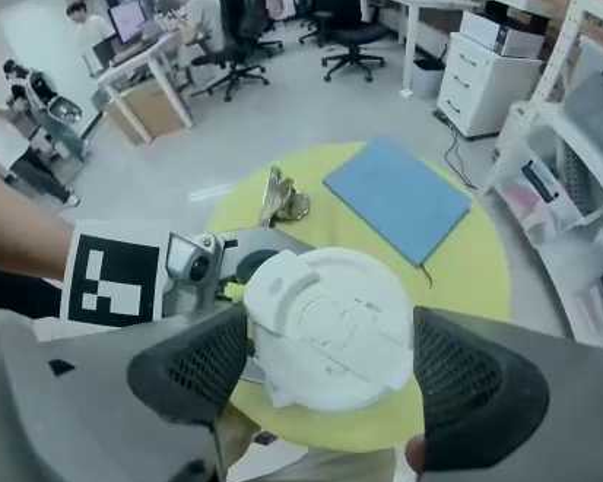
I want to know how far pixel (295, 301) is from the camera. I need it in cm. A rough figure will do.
About 10 cm.

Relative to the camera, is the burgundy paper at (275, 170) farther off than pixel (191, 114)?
The camera can't see the burgundy paper from here.

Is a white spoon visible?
No.

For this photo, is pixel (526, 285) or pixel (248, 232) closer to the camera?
Pixel (248, 232).

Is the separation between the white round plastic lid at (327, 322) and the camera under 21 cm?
Yes.

